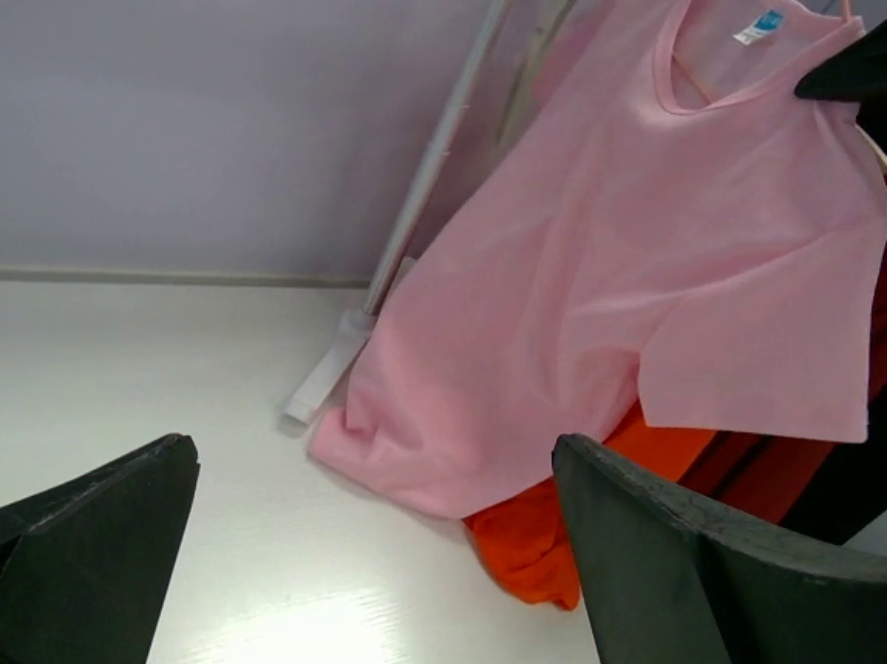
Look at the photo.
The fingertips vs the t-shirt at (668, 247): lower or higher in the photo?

lower

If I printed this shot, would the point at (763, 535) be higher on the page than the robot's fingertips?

no

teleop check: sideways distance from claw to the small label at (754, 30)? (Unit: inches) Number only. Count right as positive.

9.4

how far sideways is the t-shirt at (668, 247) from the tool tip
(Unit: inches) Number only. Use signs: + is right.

7.9

